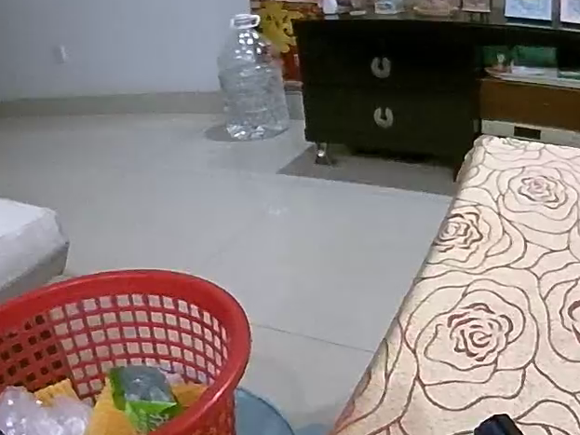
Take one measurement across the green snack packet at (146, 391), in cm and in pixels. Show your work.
Real size ~ 2.9 cm
Edge pixels: (117, 408), (167, 380)
Apparent size = sqrt((167 - 117)**2 + (408 - 380)**2) = 57 px
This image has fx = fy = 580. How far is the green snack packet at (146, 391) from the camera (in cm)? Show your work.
Depth = focal length * real size / apparent size = 580 * 2.9 / 57 = 29.5 cm
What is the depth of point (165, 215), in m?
1.569
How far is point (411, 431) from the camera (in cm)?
31.3
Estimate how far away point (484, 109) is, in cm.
137.1
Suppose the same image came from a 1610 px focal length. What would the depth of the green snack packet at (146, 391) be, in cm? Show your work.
Depth = focal length * real size / apparent size = 1610 * 2.9 / 57 = 81.9 cm
